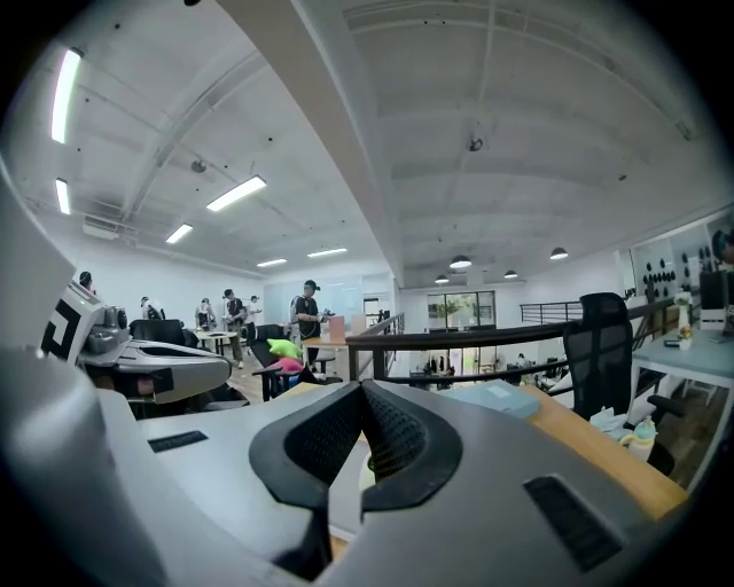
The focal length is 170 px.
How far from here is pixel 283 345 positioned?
1.549 m

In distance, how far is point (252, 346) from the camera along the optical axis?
56.39 inches

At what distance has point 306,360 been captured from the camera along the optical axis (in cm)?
212.6

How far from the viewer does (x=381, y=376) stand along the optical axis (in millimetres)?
863

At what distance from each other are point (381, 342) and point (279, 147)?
9.910ft

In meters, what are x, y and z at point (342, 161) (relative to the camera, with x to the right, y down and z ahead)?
(-0.143, -0.910, 1.001)

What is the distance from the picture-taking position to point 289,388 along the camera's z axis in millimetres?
1248

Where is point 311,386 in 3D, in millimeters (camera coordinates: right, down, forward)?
(-280, 492, 851)

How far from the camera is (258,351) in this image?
1433 millimetres

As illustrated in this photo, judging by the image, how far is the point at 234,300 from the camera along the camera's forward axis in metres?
3.499

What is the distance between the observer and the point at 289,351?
5.061 feet

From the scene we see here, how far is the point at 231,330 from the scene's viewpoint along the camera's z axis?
3.244 meters

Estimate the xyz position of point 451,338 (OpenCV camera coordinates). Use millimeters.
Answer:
(424, 210, 775)

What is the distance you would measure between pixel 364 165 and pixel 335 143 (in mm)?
274
